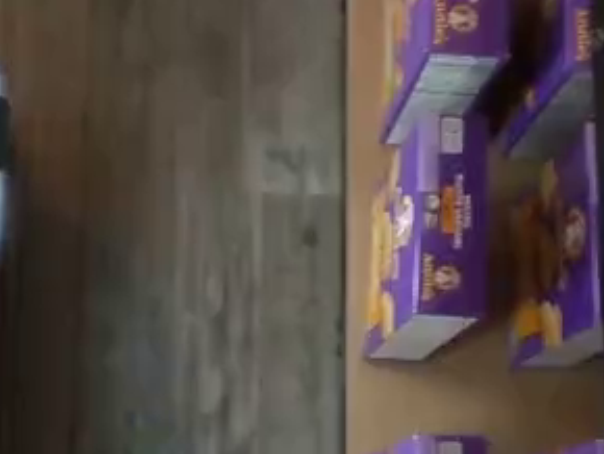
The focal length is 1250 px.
I need to know which of the point at [178, 65] and the point at [421, 157] is farther from the camera.
Between the point at [178, 65] and the point at [421, 157], the more distant from the lens is the point at [178, 65].
Tell me the distance from the camera to the point at [144, 313].
The z-distance from the camera to the point at [144, 313] is 106.1 centimeters.
Is the point at [1, 427] less than 42 centimeters away from where the picture was taken?
no
Which of these two is further from the camera: the point at [453, 157], the point at [88, 371]?
Of the point at [453, 157] and the point at [88, 371], the one with the larger depth is the point at [88, 371].
